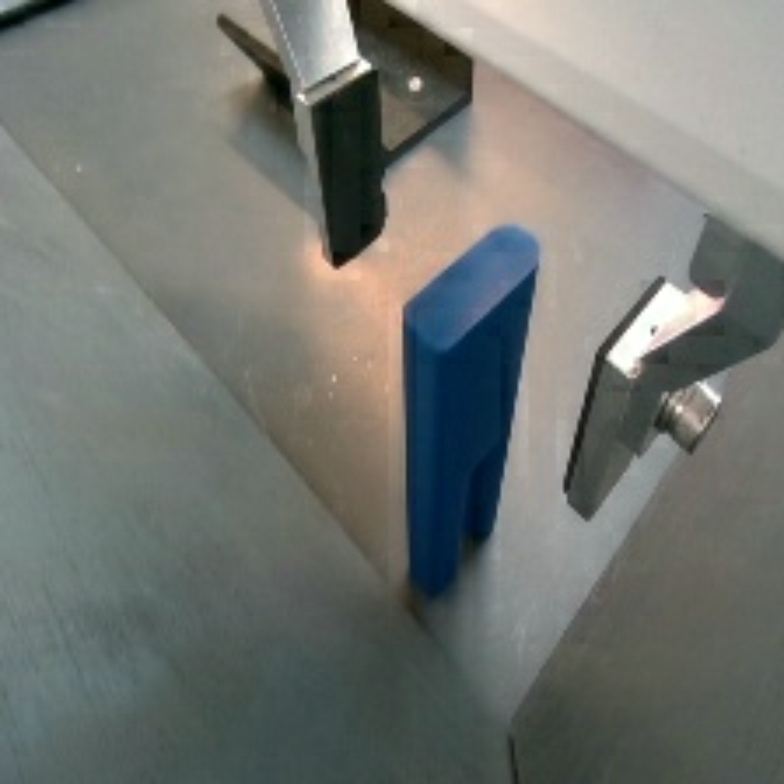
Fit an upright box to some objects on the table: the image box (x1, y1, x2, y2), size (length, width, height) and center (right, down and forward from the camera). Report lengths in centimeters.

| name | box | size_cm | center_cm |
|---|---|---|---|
| blue plastic block | [402, 228, 539, 595] | [4.0, 1.6, 10.0] | [2.2, 1.9, 16.8] |

